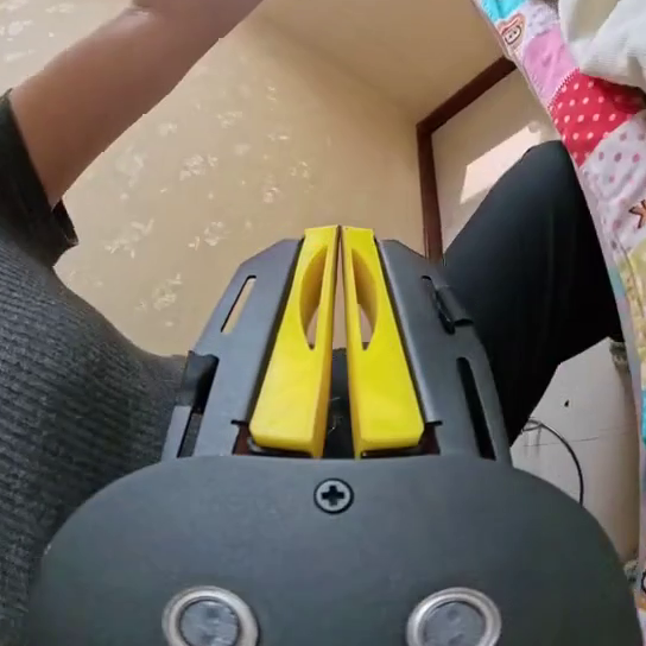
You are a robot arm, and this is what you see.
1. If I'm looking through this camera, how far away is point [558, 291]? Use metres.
0.310 m
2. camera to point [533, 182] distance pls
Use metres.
0.332 m
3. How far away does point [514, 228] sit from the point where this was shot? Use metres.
0.337 m
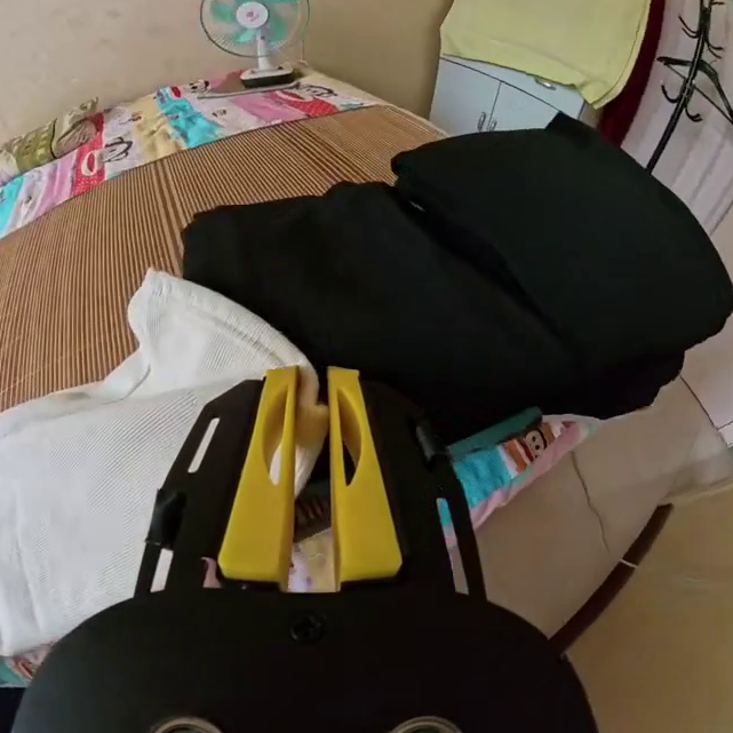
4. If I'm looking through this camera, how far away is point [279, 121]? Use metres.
0.710 m
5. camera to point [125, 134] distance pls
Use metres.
0.693 m
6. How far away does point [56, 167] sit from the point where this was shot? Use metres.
0.615 m
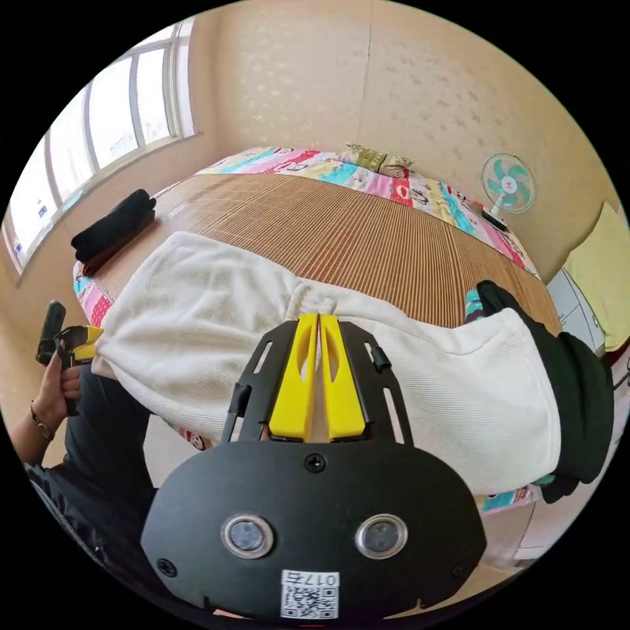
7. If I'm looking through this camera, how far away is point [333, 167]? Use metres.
0.884 m
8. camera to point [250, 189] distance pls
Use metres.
0.643 m
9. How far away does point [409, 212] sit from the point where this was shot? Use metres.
0.607 m
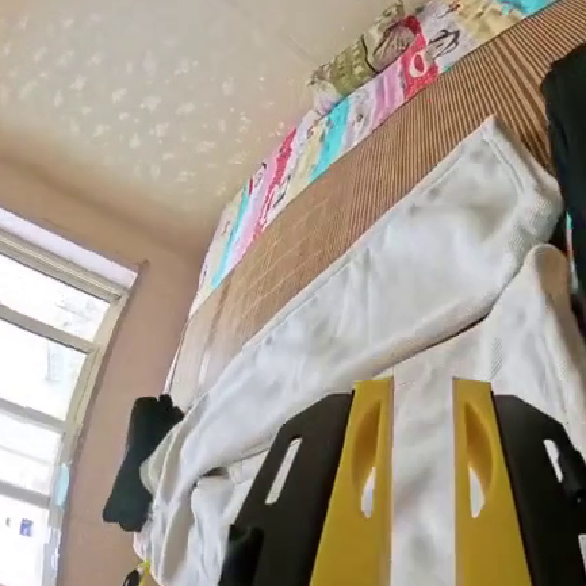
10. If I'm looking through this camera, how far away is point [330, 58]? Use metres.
1.474 m
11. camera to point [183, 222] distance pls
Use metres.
2.360 m
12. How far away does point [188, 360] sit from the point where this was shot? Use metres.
1.415 m
